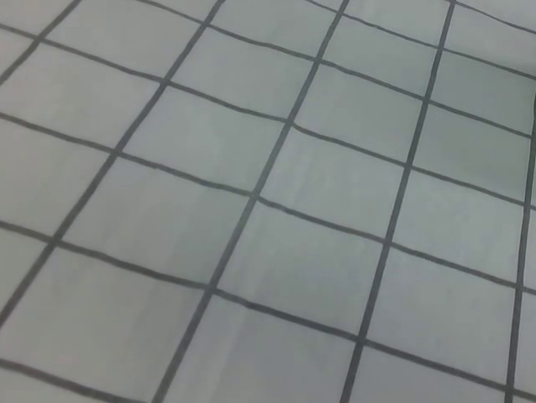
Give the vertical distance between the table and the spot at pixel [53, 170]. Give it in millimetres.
0 mm
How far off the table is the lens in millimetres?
202 mm
